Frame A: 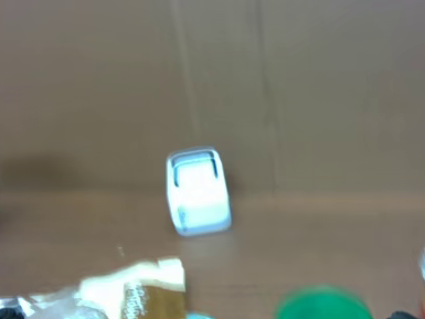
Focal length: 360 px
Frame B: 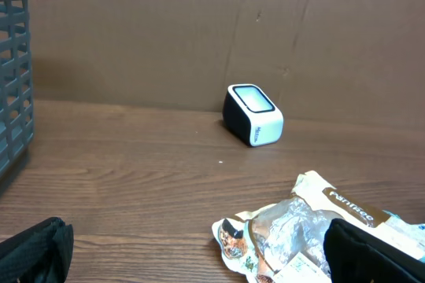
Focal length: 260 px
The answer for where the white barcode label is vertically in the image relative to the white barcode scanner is down.
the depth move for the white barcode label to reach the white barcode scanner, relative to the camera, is farther
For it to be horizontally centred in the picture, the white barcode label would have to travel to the left.
